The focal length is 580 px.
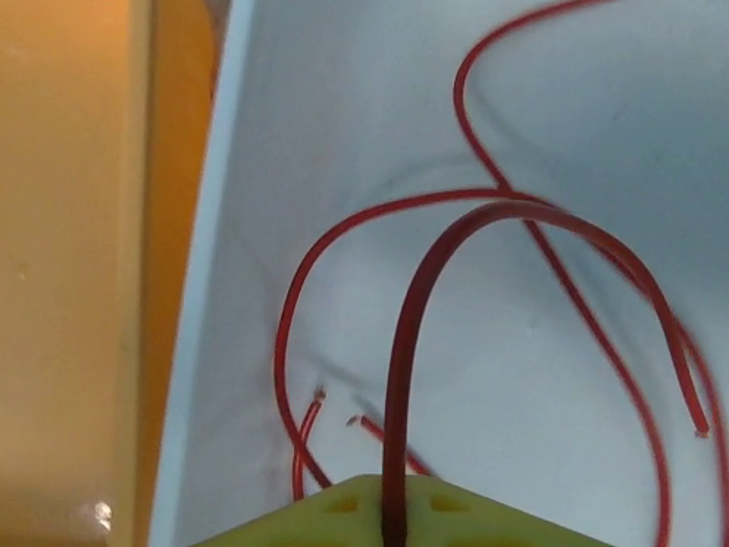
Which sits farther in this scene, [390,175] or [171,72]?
[390,175]

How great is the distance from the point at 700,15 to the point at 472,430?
0.143 meters

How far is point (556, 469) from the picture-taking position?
0.552 feet

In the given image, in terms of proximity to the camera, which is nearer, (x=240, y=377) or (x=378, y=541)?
(x=378, y=541)

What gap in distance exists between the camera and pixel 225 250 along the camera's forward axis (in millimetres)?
133

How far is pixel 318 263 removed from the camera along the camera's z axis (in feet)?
0.605

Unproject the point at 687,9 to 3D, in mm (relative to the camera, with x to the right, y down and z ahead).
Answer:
(97, -80, 171)

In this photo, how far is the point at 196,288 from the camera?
0.127 metres

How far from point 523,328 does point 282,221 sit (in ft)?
0.259

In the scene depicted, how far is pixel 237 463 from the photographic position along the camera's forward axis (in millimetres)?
151

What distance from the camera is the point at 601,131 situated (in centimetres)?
17.5

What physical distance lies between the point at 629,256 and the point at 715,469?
6.6 cm

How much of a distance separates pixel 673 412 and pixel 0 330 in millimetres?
224

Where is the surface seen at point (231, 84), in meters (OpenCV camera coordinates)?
(-0.030, -0.042, 0.130)

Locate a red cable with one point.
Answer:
(503, 209)

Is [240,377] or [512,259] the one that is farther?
[512,259]

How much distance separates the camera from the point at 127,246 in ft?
0.430

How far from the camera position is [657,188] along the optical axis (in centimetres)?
17.1
